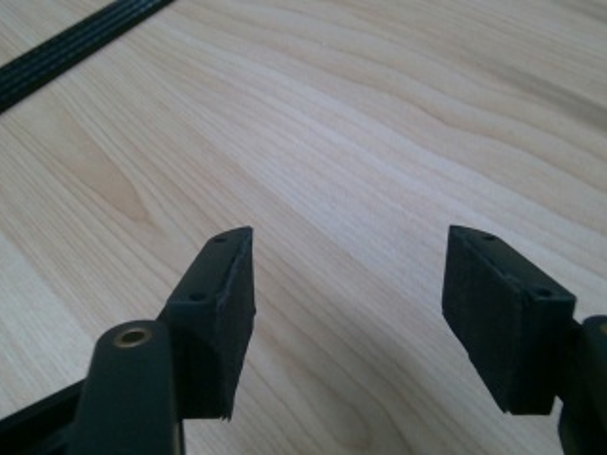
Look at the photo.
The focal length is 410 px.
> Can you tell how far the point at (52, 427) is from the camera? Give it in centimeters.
roughly 6.1cm
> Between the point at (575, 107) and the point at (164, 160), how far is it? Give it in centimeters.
roughly 16.7cm
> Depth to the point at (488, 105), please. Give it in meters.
roughly 0.166m
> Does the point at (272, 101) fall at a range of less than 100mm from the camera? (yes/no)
no
